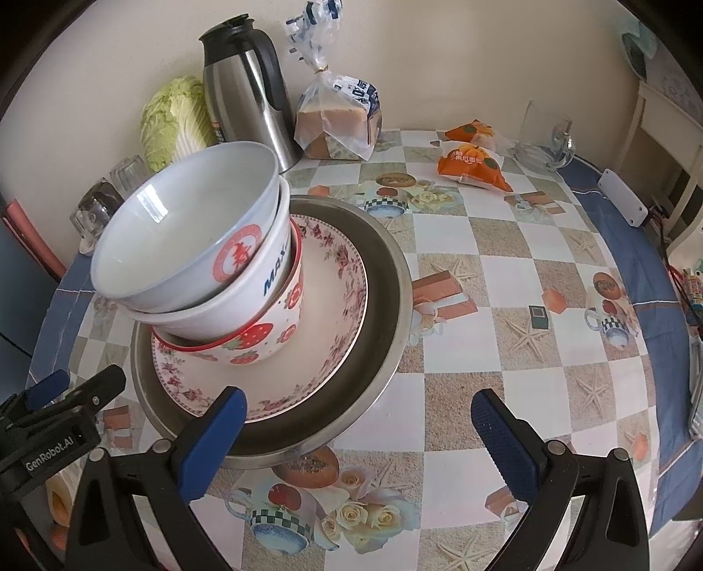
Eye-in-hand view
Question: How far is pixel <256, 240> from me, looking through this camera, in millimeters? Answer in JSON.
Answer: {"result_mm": 105}

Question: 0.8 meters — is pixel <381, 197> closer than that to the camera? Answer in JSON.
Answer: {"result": true}

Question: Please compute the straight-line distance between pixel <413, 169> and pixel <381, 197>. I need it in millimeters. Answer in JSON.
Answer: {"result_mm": 87}

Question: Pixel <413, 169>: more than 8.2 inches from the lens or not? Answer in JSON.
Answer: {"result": true}

